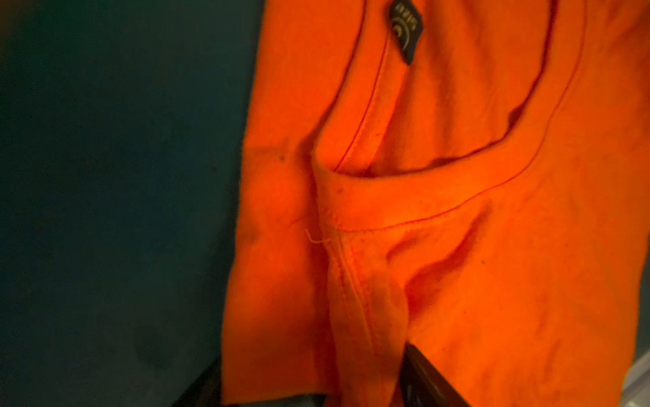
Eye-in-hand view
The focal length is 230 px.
To point right at the orange t-shirt located at (443, 221), I need to shift 51 millimeters to the right and 41 millimeters up.
For the fingertips to be even with the orange t-shirt located at (443, 221), the arm must advance 21 millimeters.
